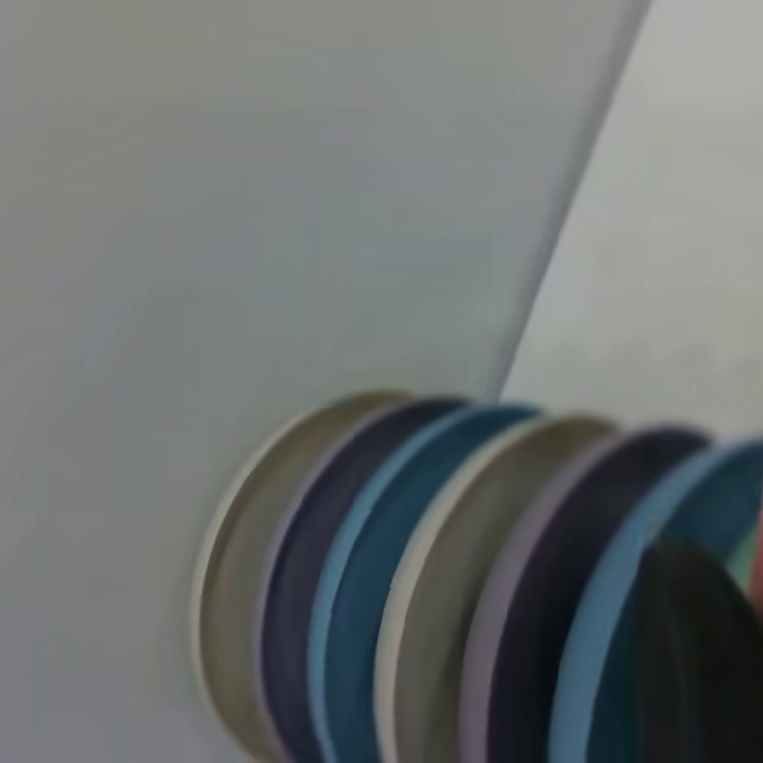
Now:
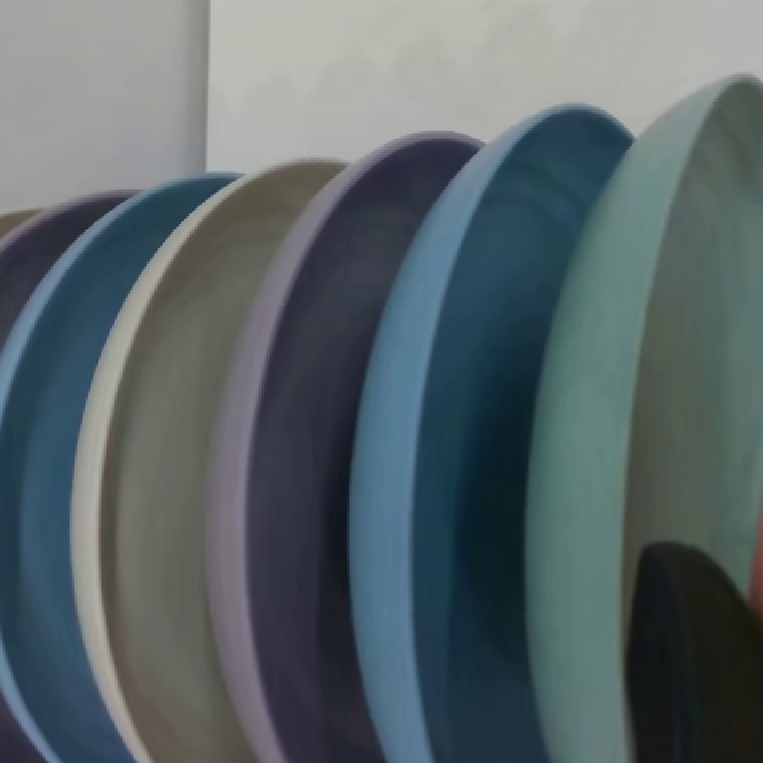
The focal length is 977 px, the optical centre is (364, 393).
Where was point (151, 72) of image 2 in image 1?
[481, 310]
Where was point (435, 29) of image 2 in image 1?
[698, 334]
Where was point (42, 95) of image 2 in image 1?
[411, 312]
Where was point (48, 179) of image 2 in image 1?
[396, 366]
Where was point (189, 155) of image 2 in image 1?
[488, 371]
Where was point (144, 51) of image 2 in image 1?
[482, 296]
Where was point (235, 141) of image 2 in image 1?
[523, 369]
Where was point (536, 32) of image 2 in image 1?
out of view
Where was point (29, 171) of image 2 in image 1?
[387, 359]
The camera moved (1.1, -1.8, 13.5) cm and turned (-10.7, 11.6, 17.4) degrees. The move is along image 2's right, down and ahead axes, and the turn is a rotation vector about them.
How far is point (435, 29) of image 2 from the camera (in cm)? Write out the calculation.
Same point in image 1: (698, 334)
Lens distortion: small
With the camera's turn undone = (698, 334) rotated by (10.7, -11.6, -17.4) degrees = (440, 87)
Parallax in y = 87 - 29 = 58 px
Pixels from centre = 87 - 393 = -306 px
Depth = (focal length * move down - pixels from centre * move ahead) / parallax = (977 * (-1.8) - (-306) * 13.5) / 58 = (-1758.6 - (-4131)) / 58 = 2372.4 / 58 = 40.9 cm
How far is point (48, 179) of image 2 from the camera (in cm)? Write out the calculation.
Same point in image 1: (396, 366)
Lens distortion: small
With the camera's turn undone = (396, 366) rotated by (10.7, -11.6, -17.4) degrees = (159, 203)
Parallax in x = 159 - 48 = 111 px
Pixels from centre = 159 - 364 = -205 px
Depth = (focal length * move right - pixels from centre * move ahead) / parallax = (977 * 1.1 - (-205) * 13.5) / 111 = (1074.7 - (-2767.5)) / 111 = 3842.2 / 111 = 34.6 cm
